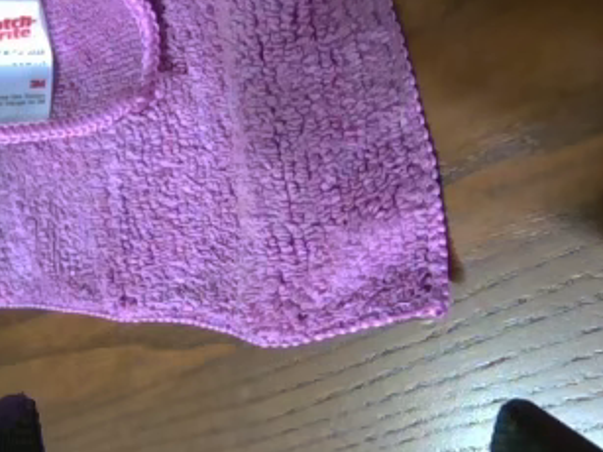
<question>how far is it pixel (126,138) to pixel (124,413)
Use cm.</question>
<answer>Around 9.1 centimetres.</answer>
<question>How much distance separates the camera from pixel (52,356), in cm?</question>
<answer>Around 21.5 centimetres.</answer>
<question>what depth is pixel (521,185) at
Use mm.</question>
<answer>Around 128 millimetres.</answer>
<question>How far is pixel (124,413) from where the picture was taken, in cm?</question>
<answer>Around 20.2 centimetres.</answer>
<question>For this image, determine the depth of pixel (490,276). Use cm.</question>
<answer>Around 13.5 centimetres.</answer>
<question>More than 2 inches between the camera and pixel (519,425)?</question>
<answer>Yep.</answer>
